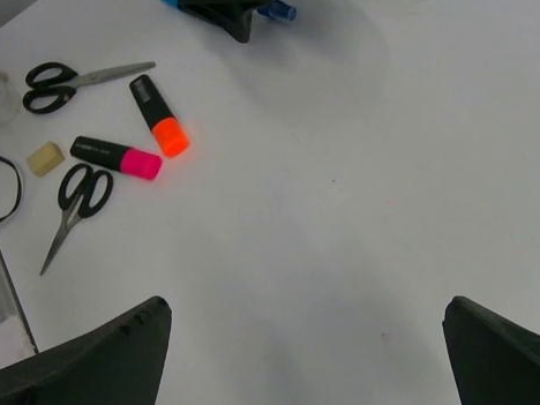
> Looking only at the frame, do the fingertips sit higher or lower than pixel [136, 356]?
higher
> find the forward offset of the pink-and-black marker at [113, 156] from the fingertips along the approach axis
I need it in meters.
0.268 meters
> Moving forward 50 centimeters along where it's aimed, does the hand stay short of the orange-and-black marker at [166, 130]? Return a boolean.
false
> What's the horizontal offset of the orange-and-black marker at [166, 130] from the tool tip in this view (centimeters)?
13.4 centimeters left
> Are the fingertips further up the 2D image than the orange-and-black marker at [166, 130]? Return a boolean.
false
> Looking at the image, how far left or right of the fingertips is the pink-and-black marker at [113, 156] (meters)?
0.187 meters left
